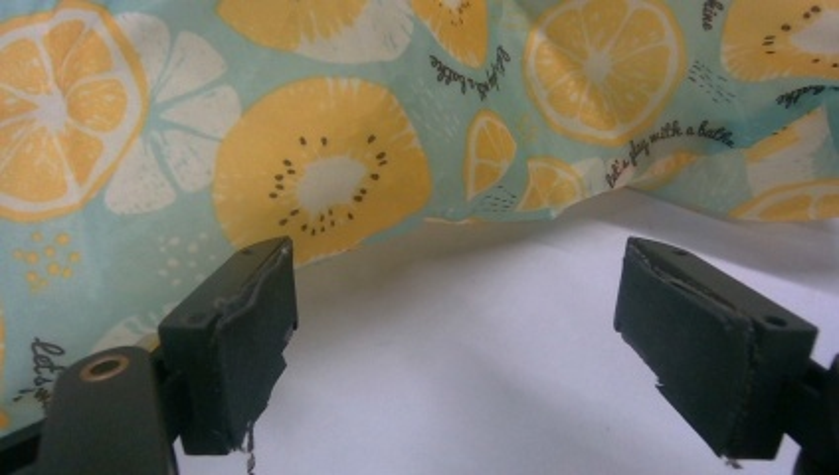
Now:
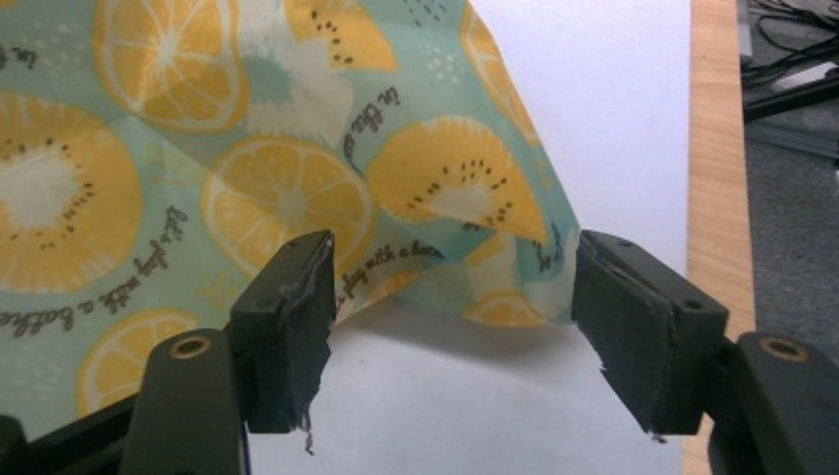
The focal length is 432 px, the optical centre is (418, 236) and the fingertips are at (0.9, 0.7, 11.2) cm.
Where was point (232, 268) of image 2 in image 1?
[536, 112]
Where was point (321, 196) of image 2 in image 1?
[627, 61]
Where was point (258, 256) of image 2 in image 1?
[565, 102]
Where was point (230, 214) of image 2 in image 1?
[548, 61]
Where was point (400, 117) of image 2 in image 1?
out of view
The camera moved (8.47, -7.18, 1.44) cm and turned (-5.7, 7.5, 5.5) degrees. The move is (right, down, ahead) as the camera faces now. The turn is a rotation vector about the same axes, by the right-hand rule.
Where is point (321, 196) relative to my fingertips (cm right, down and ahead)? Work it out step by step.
Match in image 1: (627, 61)
Lens distortion: small
Without the rotation = (627, 61) rotated by (5.7, -7.5, -5.5) degrees = (550, 2)
Shift in x = 550 - 321 = 229 px
Pixels from centre = 550 - 418 = 132 px
Depth = (focal length * move right - pixels from centre * move ahead) / shift = (432 * 8.47 - 132 * 1.44) / 229 = (3659.04 - 190.08) / 229 = 3468.96 / 229 = 15.1 cm
Right of the camera = (x - centre x) * depth / focal length = (321 - 418) * 15.1 / 432 = -3.4 cm
Down from the camera = (y - centre y) * depth / focal length = (196 - 236) * 15.1 / 432 = -1.4 cm
From the fingertips = (right, down, depth) - fingertips = (-3.4, -1.4, 15.1) - (0.9, 0.7, 11.2) = (-4.3, -2.1, 3.9) cm
Between the fingers? no
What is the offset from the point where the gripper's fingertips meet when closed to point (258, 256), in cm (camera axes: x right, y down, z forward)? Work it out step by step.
Match in image 1: (565, 102)
Lens distortion: small
Without the rotation = (565, 102) rotated by (5.7, -7.5, -5.5) degrees = (493, 48)
Shift in x = 493 - 258 = 235 px
Pixels from centre = 493 - 418 = 75 px
Depth = (focal length * move right - pixels from centre * move ahead) / shift = (432 * 8.47 - 75 * 1.44) / 235 = (3659.04 - 108) / 235 = 3551.04 / 235 = 15.1 cm
Right of the camera = (x - centre x) * depth / focal length = (258 - 418) * 15.1 / 432 = -5.6 cm
Down from the camera = (y - centre y) * depth / focal length = (256 - 236) * 15.1 / 432 = 0.7 cm
From the fingertips = (right, down, depth) - fingertips = (-5.6, 0.7, 15.1) - (0.9, 0.7, 11.2) = (-6.5, 0.0, 3.9) cm
Between the fingers? no
